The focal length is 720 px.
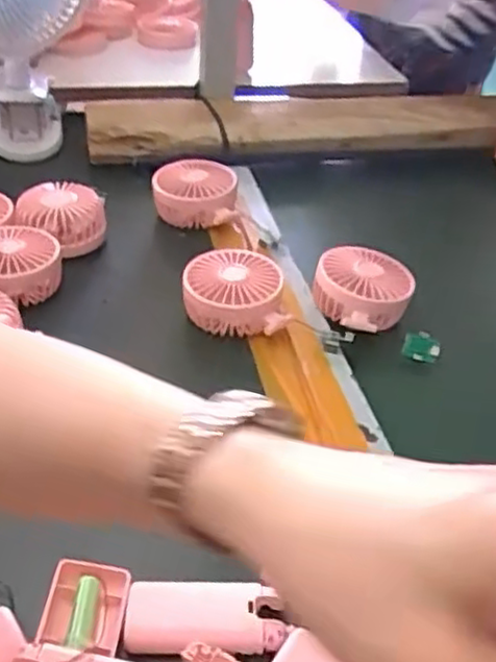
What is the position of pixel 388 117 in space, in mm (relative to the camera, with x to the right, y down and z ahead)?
(175, -265, 943)

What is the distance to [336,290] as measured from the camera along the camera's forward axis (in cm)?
63.5

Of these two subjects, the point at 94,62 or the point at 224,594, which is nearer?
the point at 224,594

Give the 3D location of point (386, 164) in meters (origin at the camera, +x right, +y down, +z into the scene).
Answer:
(0.171, -0.204, 0.927)

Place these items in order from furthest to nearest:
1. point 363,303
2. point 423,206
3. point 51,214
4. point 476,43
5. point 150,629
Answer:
point 476,43
point 423,206
point 51,214
point 363,303
point 150,629

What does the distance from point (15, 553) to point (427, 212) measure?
2.012 feet

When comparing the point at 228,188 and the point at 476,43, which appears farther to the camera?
the point at 476,43

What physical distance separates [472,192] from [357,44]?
1.438 feet

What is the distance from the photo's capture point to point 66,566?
427mm

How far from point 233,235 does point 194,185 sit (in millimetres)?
65

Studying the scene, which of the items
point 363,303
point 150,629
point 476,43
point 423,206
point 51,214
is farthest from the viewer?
point 476,43

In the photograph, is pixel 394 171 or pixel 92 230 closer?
pixel 92 230

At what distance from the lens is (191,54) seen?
3.391 feet

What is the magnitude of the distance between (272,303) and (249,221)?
0.173 m

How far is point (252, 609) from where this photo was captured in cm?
41.6

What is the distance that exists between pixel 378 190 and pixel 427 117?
0.107 metres

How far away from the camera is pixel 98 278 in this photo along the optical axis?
71.5cm

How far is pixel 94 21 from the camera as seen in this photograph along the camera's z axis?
1.100 meters

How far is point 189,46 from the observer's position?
3.455ft

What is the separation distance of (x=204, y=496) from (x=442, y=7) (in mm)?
1024

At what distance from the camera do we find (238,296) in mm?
623

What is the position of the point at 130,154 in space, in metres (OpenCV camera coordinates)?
(-0.137, -0.202, 0.861)

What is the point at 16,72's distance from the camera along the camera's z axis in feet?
2.891
